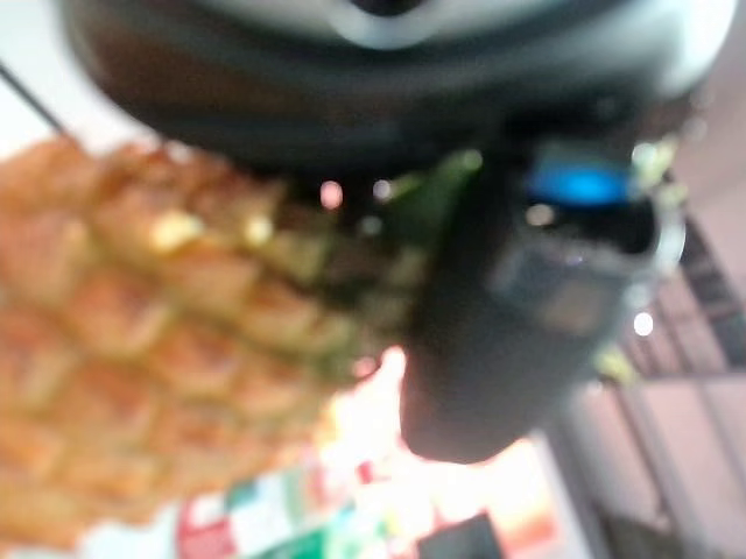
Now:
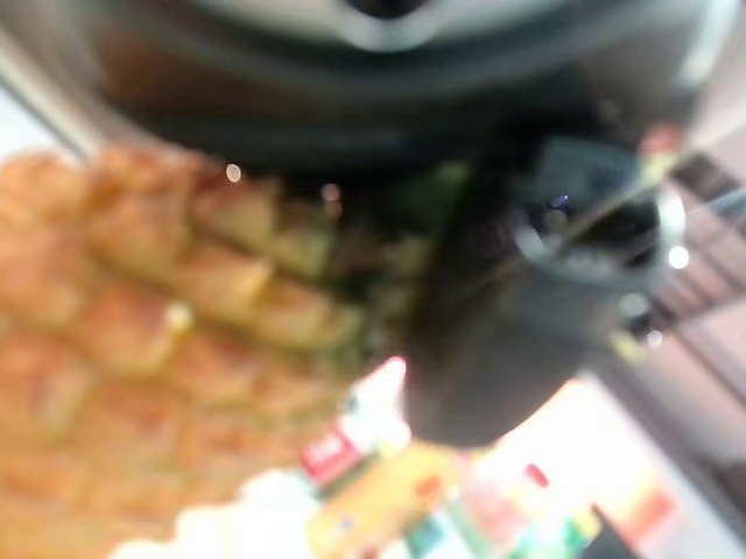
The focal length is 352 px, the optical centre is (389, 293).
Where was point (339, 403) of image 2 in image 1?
moved
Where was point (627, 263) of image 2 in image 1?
on the gripper
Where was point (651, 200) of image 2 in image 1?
on the gripper
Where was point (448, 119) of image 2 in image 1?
on the gripper
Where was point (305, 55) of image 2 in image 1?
on the gripper
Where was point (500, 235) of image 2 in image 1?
on the gripper
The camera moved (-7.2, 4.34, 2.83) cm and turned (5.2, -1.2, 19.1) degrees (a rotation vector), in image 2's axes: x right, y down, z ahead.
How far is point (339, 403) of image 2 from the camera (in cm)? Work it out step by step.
Same point in image 1: it moved, so can't triangulate
Depth ≈ 9.4 cm
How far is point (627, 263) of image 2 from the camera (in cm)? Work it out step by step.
Same point in image 1: it moves with the camera, so can't triangulate
Depth ≈ 5.5 cm
